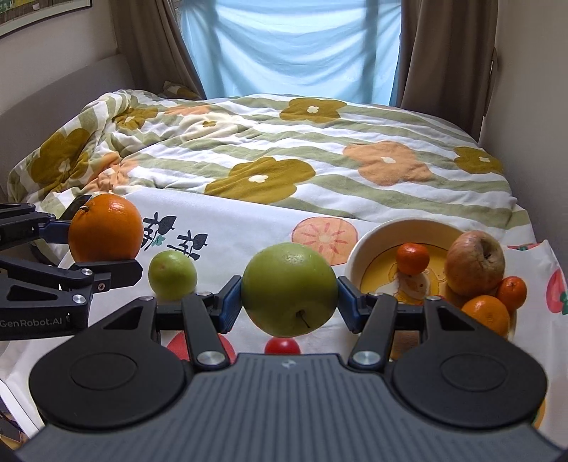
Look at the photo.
With +z pointing forward from the camera, does the tomato @ 277,345 have the lesser z coordinate compared with the green apple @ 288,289? -> No.
Suppose a cable pulls the green apple and the tomato @ 277,345 toward the lens at the same speed. Does the tomato @ 277,345 arrive first? -> No.
